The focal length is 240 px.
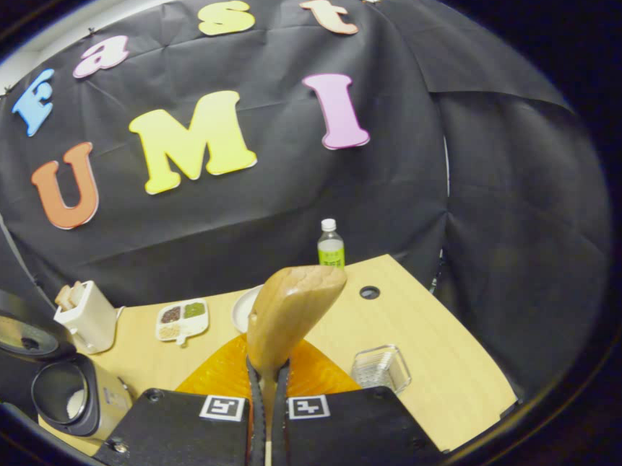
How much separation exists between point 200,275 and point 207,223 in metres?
0.208

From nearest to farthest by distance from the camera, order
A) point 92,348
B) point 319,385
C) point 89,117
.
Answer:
1. point 319,385
2. point 92,348
3. point 89,117

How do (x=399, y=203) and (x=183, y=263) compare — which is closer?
(x=183, y=263)

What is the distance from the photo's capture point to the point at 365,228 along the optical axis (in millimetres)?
837

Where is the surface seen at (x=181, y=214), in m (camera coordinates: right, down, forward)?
(-0.387, -0.068, 0.616)

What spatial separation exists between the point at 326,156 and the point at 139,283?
80.5 centimetres

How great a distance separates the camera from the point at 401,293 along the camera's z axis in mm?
555

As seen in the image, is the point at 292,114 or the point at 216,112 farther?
the point at 292,114

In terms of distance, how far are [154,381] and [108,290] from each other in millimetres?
495

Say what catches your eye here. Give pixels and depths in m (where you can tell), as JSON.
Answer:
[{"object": "cooker", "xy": [79, 396]}, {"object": "white chopstick holder", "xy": [87, 324], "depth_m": 0.317}, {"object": "wooden spoon", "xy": [292, 309], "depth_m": 0.079}, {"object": "clear glass container", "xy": [382, 367]}]

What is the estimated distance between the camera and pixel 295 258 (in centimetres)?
78.6

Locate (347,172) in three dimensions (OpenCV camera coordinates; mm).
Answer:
(127, -230, 743)

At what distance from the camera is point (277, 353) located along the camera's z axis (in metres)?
0.088

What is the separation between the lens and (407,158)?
790 millimetres

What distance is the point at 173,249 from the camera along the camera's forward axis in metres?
0.632

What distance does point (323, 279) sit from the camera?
0.084 metres

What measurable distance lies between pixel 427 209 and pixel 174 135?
0.982m

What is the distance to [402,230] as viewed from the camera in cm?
89.2
